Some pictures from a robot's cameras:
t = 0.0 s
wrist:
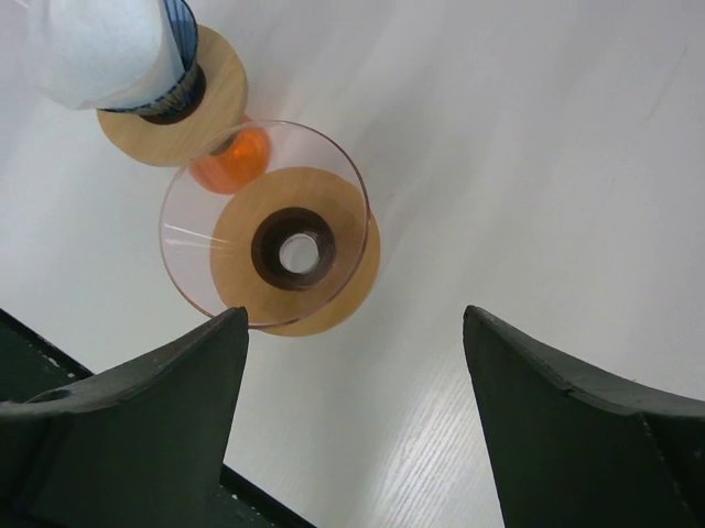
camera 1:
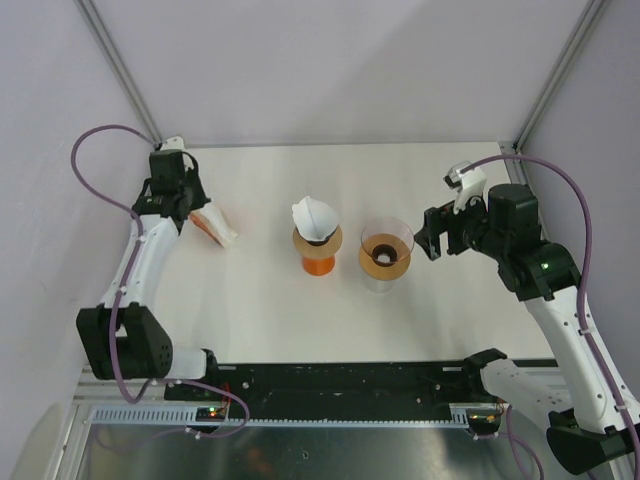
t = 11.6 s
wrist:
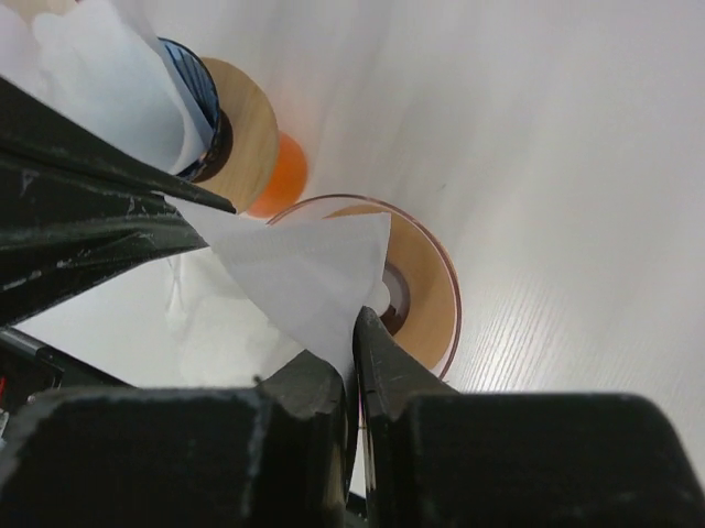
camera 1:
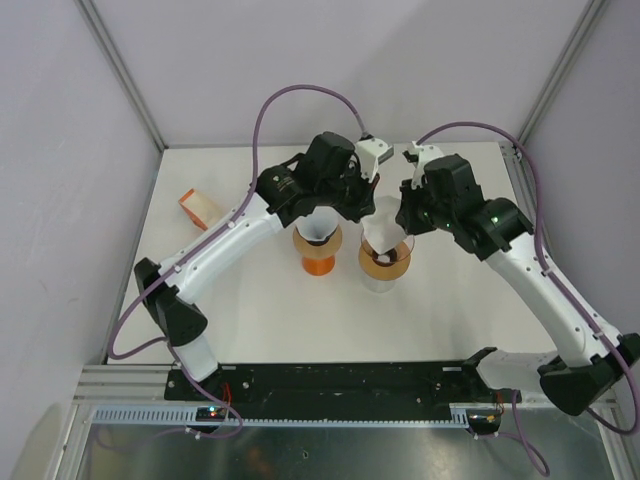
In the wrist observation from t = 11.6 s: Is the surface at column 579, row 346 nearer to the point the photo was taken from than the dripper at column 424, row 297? No.
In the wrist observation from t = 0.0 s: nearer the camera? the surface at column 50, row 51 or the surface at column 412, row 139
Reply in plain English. The surface at column 50, row 51, by the look of it.
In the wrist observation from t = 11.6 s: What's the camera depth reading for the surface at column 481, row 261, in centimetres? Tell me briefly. 40.1cm or so.
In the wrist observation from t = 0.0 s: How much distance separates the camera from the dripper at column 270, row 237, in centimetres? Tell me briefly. Close to 30.5cm.
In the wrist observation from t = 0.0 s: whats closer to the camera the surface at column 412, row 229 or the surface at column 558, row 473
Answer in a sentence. It's the surface at column 558, row 473.
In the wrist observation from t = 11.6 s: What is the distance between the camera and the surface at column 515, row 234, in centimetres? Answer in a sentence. It's 39.5cm away.
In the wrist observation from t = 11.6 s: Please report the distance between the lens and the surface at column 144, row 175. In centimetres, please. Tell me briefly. About 11.3cm.
